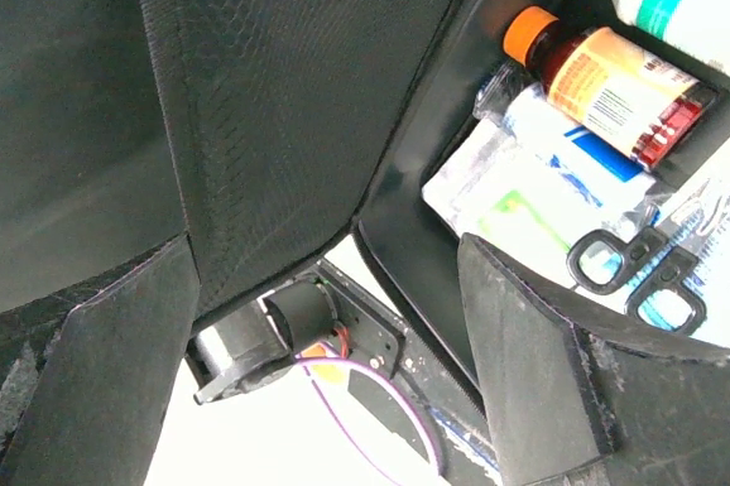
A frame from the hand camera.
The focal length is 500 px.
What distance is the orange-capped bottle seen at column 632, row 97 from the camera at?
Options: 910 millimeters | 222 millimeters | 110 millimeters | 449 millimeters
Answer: 222 millimeters
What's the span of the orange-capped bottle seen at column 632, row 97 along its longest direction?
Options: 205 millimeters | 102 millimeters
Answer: 102 millimeters
